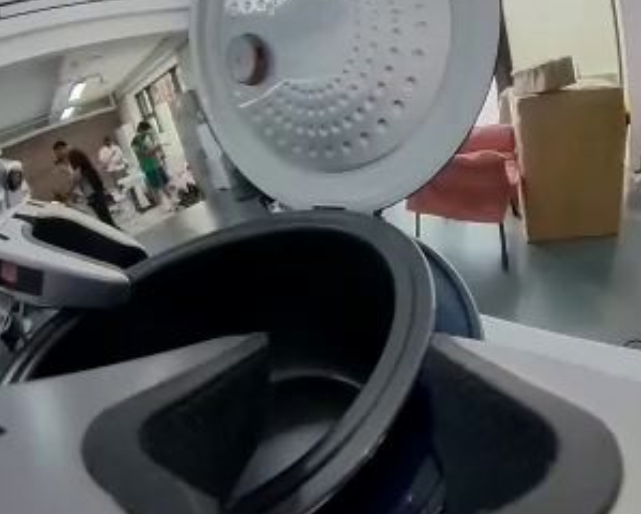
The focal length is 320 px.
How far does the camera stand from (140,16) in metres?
2.95

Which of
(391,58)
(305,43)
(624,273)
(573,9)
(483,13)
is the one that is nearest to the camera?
(483,13)

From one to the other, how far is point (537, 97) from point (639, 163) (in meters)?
1.41

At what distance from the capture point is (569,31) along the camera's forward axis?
1.64m

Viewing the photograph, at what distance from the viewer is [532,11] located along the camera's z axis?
172.1 centimetres

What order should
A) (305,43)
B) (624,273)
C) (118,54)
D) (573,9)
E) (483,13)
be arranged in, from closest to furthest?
1. (483,13)
2. (305,43)
3. (624,273)
4. (573,9)
5. (118,54)

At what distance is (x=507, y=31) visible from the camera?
1.93 metres

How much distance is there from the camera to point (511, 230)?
1745 mm

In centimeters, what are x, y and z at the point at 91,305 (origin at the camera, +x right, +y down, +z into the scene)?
(-14.7, 3.7, 19.2)

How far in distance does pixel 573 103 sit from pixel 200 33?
159.4 cm

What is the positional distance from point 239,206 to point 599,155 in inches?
134.54

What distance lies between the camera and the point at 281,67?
22.1 cm

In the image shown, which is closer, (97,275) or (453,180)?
(97,275)

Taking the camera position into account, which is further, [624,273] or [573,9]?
[573,9]

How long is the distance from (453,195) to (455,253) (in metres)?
0.41

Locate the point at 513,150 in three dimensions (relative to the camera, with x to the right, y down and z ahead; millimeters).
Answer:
(1094, -561, 1576)

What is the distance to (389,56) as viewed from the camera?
0.17 m

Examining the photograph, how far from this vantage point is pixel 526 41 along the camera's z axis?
189.0 cm

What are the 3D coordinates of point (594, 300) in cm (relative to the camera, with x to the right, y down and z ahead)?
(114.6, 24.5, 113.8)

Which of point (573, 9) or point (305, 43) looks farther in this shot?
point (573, 9)

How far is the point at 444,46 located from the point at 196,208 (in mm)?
4549

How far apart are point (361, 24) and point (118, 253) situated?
0.25 m

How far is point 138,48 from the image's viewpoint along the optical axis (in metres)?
4.05
